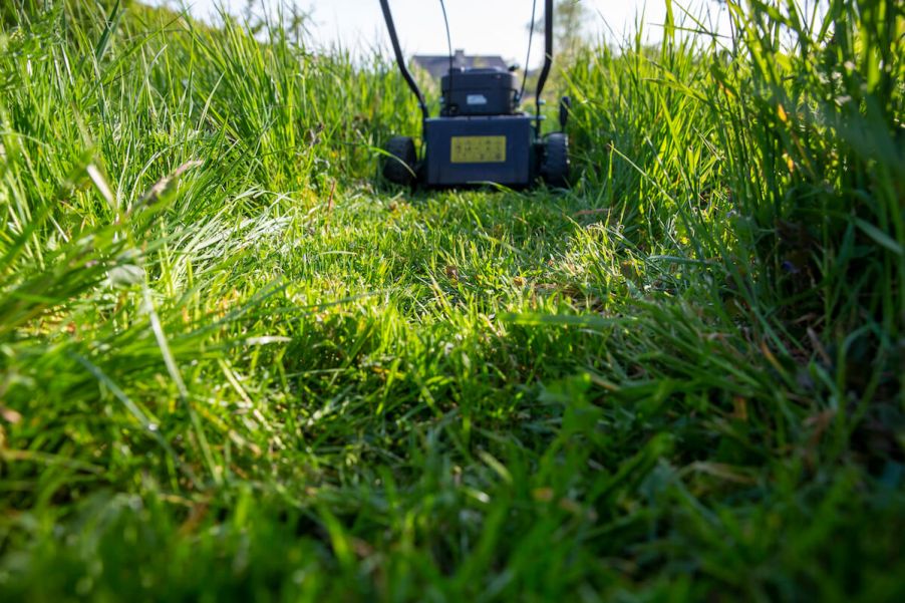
[request] the depth at the yellow label at (478, 149)?
A. 315 cm
B. 100 cm
C. 557 cm
D. 178 cm
[reply] D
[request] I'm curious how long the yellow label at (478, 149) is.
A. 13 cm
B. 20 cm
[reply] A
